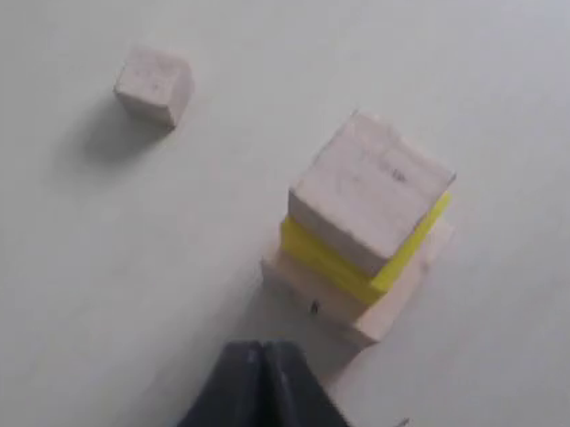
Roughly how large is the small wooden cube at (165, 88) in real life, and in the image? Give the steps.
Actual size ≈ 5.1 cm
Endpoints: (120, 74), (190, 97)
Size in pixels = √((190 - 120)² + (97 - 74)²) = 74 px
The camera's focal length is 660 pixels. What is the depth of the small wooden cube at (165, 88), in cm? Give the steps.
Distance = focal length × actual size / size in pixels = 660 × 5.1 / 74 = 45.5 cm
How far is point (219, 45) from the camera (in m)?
0.499
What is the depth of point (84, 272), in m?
0.456
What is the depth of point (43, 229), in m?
0.464
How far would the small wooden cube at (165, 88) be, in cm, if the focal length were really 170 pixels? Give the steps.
Distance = focal length × actual size / size in pixels = 170 × 5.1 / 74 = 11.7 cm
